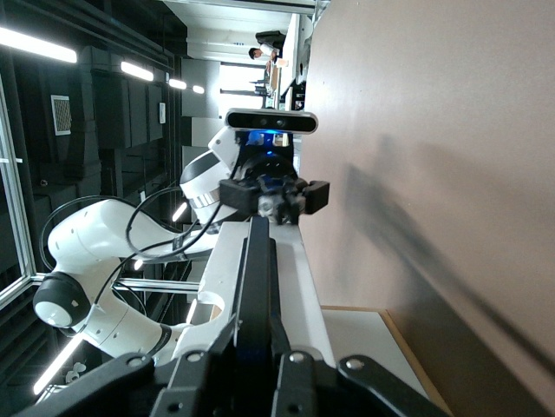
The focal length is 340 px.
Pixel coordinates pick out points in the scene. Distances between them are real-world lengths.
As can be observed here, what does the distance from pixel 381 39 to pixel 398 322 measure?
0.388m

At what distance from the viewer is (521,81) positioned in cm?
21.3

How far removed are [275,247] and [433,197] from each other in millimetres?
169

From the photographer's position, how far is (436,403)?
10.74 inches

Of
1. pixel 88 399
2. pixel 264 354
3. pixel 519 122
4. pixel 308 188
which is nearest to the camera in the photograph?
pixel 88 399

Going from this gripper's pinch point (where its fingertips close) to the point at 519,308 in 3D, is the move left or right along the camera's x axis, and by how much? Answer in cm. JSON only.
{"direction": "right", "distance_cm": 15.9}

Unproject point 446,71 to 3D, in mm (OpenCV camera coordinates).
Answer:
(152, -126, 304)

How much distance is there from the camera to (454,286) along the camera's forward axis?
272 mm

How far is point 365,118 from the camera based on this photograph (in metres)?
0.535

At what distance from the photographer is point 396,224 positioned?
15.52 inches

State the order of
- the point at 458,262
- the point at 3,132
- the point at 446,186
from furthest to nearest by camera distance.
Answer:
the point at 3,132 > the point at 446,186 > the point at 458,262

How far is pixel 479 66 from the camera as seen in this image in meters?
0.257

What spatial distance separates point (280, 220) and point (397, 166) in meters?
0.184

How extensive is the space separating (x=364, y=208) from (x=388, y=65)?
0.204 m

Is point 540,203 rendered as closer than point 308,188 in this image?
Yes

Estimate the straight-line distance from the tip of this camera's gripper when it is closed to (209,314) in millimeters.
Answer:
76

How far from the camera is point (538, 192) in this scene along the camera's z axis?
0.196m

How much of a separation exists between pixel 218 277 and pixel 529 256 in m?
0.194

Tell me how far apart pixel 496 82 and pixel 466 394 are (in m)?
0.231

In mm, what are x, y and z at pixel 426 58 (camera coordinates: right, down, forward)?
(151, -156, 343)

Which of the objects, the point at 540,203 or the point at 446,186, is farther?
the point at 446,186

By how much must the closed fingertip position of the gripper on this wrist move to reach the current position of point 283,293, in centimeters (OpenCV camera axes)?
(1.3, -0.6, 5.3)

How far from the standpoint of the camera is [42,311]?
598mm

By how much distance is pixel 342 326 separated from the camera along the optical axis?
14.33 inches

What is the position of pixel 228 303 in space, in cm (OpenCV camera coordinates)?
(-3.0, 5.5, 19.6)

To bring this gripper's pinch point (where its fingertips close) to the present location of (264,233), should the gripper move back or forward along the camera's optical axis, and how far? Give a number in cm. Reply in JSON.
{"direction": "forward", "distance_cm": 6.2}
